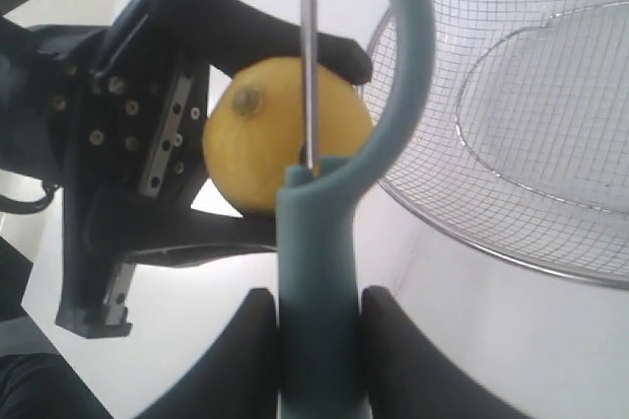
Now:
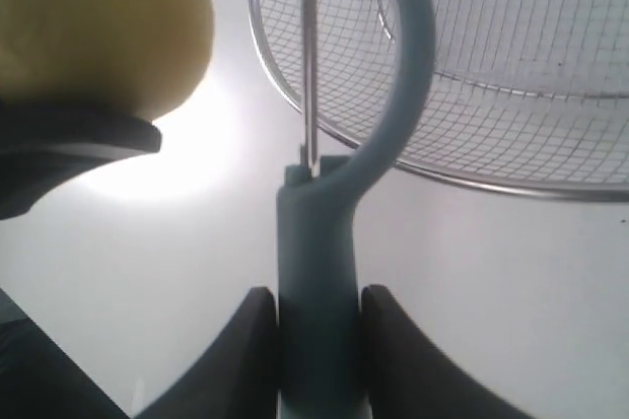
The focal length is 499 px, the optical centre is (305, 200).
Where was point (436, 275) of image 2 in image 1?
[490, 345]
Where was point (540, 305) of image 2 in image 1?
[582, 379]
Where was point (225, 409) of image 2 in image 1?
on the gripper
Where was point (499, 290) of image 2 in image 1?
[547, 363]
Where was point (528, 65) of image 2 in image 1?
[581, 182]
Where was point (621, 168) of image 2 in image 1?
out of view
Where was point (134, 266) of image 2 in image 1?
[188, 310]
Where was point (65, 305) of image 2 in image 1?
[105, 342]
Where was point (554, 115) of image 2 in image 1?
[601, 223]
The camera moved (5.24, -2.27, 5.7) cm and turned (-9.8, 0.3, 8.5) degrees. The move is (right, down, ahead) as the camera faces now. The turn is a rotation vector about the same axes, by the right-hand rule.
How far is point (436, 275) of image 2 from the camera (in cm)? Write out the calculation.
In image 1: (490, 345)
Lens distortion: small
Corrected for the turn = (490, 345) rotated by (9.8, -0.3, -8.5) degrees = (494, 229)
Parallax in x = 494 - 436 = 58 px
Pixels from centre = 494 - 305 = 189 px
Depth = (focal length * move right - pixels from centre * move ahead) / parallax = (499 * 5.24 - 189 * 5.7) / 58 = (2614.76 - 1077.3) / 58 = 1537.46 / 58 = 26.5 cm
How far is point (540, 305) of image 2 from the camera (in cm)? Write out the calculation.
In image 1: (582, 379)
Lens distortion: small
Corrected for the turn = (582, 379) rotated by (9.8, -0.3, -8.5) degrees = (585, 247)
Parallax in y = 247 - 305 = -58 px
Pixels from centre = 247 - 200 = 47 px
Depth = (focal length * move down - pixels from centre * move ahead) / parallax = (499 * (-2.27) - 47 * 5.7) / (-58) = (-1132.73 - 267.9) / (-58) = -1400.63 / (-58) = 24.1 cm
